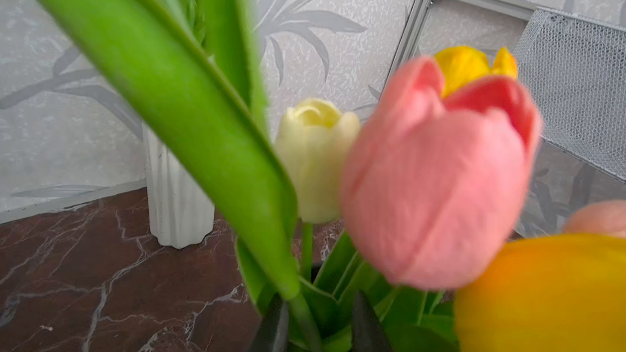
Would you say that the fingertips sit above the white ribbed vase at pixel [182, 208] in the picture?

no

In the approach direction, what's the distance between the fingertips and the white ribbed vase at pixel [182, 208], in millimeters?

218 mm

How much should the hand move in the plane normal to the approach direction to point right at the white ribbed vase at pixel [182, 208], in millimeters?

164 mm left, 132 mm down

